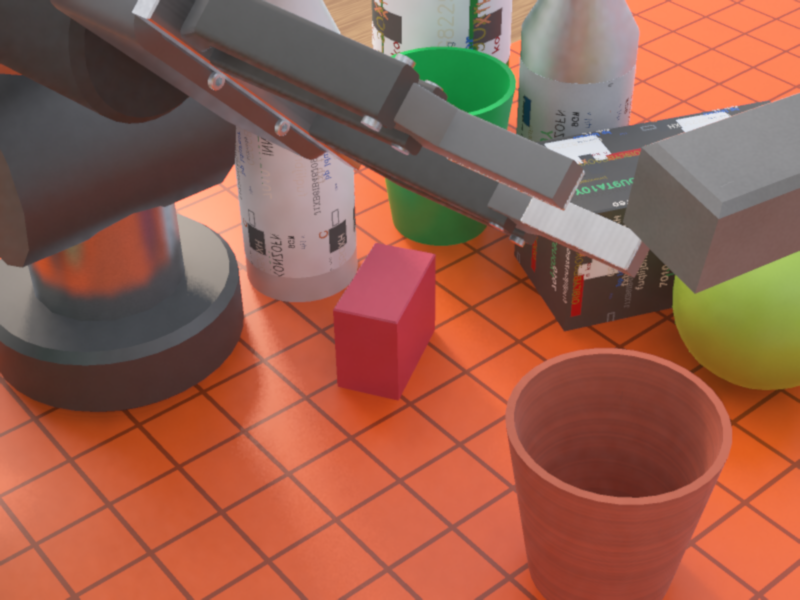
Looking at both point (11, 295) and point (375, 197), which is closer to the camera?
point (11, 295)

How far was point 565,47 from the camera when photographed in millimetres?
603

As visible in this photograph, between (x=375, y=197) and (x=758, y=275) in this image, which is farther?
(x=375, y=197)

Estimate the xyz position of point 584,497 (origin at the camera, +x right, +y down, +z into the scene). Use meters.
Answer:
(0.060, 0.064, 0.415)

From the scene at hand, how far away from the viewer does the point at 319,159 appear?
22.62 inches

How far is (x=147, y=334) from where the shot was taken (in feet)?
1.798

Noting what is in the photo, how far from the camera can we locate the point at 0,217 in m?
0.510

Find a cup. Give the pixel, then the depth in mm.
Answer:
(613,451), 492 mm

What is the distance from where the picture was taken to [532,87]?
625 millimetres

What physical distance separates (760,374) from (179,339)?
0.814ft

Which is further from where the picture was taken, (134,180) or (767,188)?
(134,180)

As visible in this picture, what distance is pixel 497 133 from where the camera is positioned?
0.274 metres

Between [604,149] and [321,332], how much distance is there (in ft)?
0.524

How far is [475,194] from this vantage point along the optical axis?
341 mm

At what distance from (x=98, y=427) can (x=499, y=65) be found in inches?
10.42

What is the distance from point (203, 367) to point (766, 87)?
0.412 metres

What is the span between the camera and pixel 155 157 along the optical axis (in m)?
0.510

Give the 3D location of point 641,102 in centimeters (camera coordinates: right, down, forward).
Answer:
(14.6, -12.0, 76.9)
